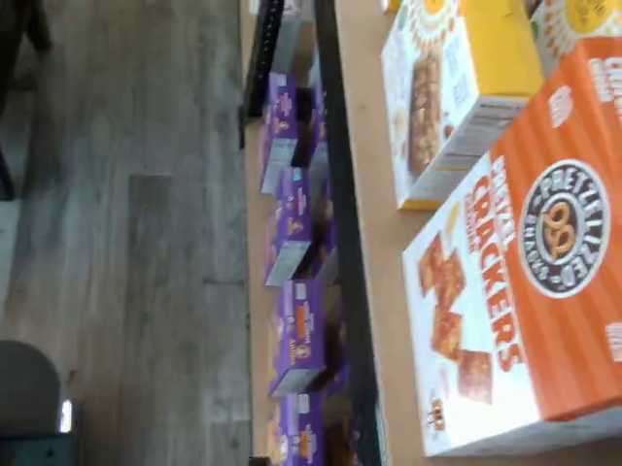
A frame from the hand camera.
Q1. What distance separates the surface at x=599, y=76 from the camera? Report lengths in centimetres.
A1. 23.1 centimeters.

Q2. What distance separates the surface at x=304, y=165 from the camera? Report lengths in centimetres.
A2. 105.8 centimeters.

Q3. What distance separates the surface at x=550, y=81 from the camera? Report lengths in centimetres.
A3. 25.6 centimeters.

Q4. What distance separates the surface at x=559, y=214 from the camera? Report lengths in centimetres.
A4. 24.2 centimeters.

Q5. What distance separates the surface at x=333, y=123 from the camera? Report lengths in centimetres.
A5. 51.0 centimeters.

Q6. What distance separates the surface at x=388, y=261 from the camera? Report lengths in centimetres.
A6. 41.7 centimeters.

Q7. At what distance from the camera does the surface at x=304, y=344 appear? Report lengths in centimetres.
A7. 84.6 centimeters.

Q8. Estimate the distance that separates the surface at x=559, y=214 and the surface at x=388, y=261. Report lengths in centimetres.
A8. 18.4 centimeters.

